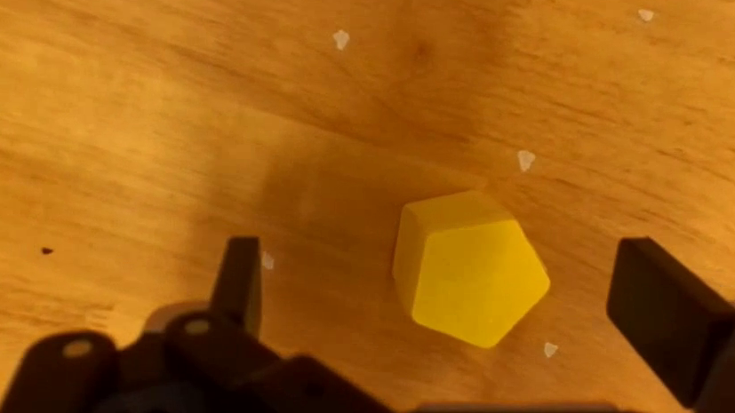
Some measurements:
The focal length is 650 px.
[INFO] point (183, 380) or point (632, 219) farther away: point (632, 219)
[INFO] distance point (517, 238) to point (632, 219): 6 centimeters
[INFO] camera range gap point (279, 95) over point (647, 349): 7 centimeters
